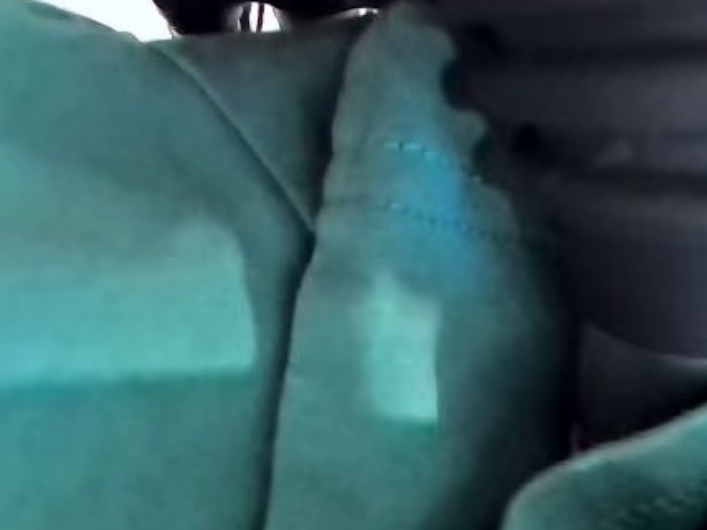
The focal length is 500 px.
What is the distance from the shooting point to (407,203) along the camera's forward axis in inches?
2.52

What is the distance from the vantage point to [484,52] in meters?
0.060

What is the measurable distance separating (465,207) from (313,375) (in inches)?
1.17

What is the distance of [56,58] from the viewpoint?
77 millimetres

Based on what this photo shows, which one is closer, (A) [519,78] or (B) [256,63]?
(A) [519,78]

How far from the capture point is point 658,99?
0.151 feet

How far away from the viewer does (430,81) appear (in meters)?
0.064

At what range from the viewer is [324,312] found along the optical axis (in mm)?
64

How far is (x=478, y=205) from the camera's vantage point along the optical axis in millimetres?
66

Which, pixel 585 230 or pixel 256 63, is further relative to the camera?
pixel 256 63

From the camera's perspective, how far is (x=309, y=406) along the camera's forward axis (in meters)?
0.065

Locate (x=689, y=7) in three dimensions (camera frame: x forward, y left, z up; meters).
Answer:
(0.041, -0.031, 0.024)

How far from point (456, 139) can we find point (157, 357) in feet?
0.154

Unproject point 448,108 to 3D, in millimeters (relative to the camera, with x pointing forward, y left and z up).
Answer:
(64, -13, 21)

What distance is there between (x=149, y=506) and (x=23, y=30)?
0.068 meters

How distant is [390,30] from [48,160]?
0.049m
